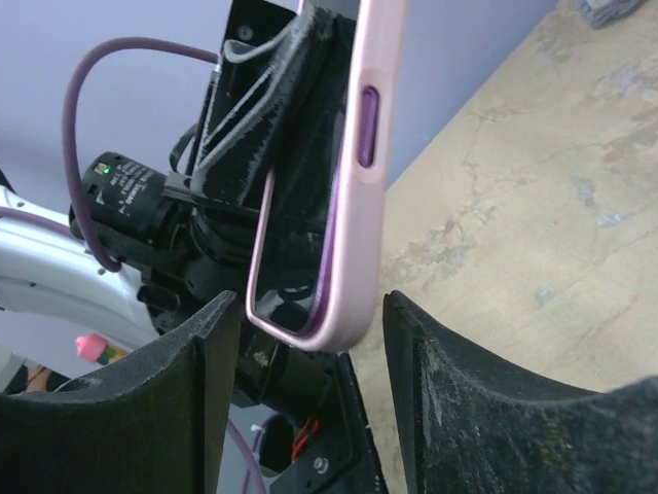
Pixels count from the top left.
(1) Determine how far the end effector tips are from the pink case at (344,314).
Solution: Approximately 2 inches
